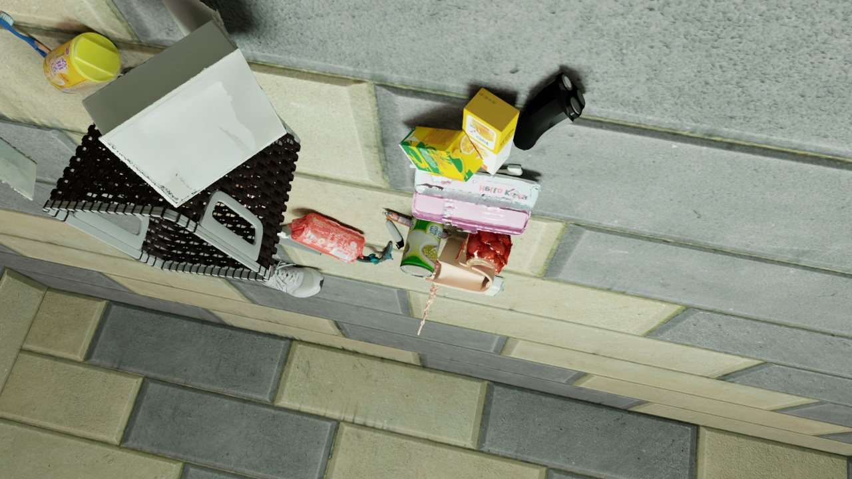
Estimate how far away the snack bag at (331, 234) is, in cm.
135.2
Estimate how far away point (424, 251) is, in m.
1.154
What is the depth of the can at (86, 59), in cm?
87.6
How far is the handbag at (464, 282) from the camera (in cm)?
125.0
